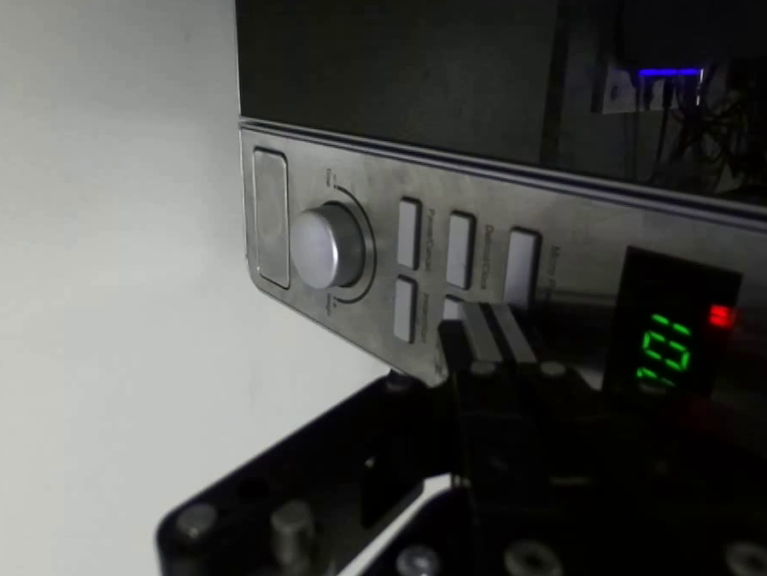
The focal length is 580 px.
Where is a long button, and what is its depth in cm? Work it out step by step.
Pixel: (520, 267)
Edges: (517, 306), (526, 230)
Apparent size = sqrt((526 - 517)^2 + (306 - 230)^2) = 77 px
Actual size: about 2.1 cm
Depth = focal length * actual size / apparent size = 580 * 2.1 / 77 = 15.8 cm
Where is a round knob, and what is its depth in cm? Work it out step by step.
Pixel: (327, 247)
Edges: (325, 204), (330, 287)
Apparent size = sqrt((330 - 325)^2 + (287 - 204)^2) = 83 px
Actual size: about 3.0 cm
Depth = focal length * actual size / apparent size = 580 * 3.0 / 83 = 21.0 cm
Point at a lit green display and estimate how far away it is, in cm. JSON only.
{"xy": [672, 332], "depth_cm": 13.2}
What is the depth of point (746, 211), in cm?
11.7
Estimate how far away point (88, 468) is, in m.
0.274
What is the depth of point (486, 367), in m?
0.126
